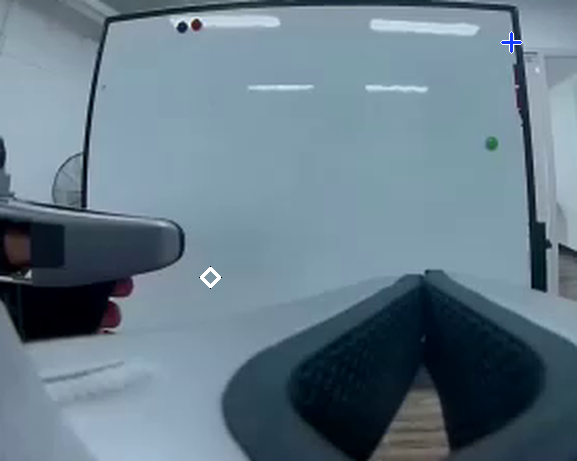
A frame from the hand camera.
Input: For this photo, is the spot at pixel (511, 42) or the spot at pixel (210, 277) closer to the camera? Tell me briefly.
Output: the spot at pixel (511, 42)
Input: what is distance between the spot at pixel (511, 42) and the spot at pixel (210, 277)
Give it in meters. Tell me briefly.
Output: Close to 0.929m.
